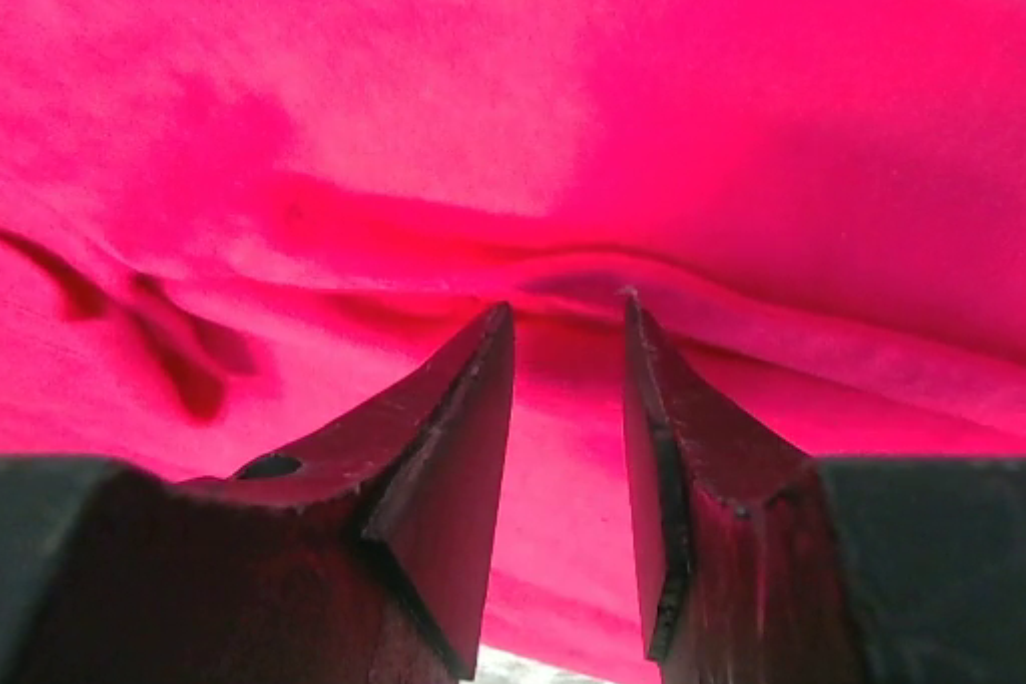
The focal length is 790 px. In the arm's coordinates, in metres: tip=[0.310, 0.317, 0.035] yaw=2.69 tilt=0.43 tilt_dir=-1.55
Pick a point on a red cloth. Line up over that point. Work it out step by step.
Red cloth: pixel (321, 87)
Spot straight below the gripper: (575, 301)
Error right in the picture ≈ -0.049 m
Error up in the picture ≈ 0.041 m
Picture right, in the arm's axes = (cos(yaw), sin(yaw)) = (cos(2.69), sin(2.69)) = (-0.900, 0.436)
Picture up, in the arm's axes = (-sin(yaw), cos(yaw)) = (-0.436, -0.900)
Move = error right × picture right + error up × picture up = -0.049 × (-0.900, 0.436) + 0.041 × (-0.436, -0.900) = (0.026, -0.058) m
Goal = tip + move = (0.310, 0.317) + (0.026, -0.058) = (0.336, 0.259) m
Distance to move = √(0.026² + (-0.058)²) = 0.064 m
Lined up to begin with (within 0.02 m)? 0.064 ≥ 0.02, so no
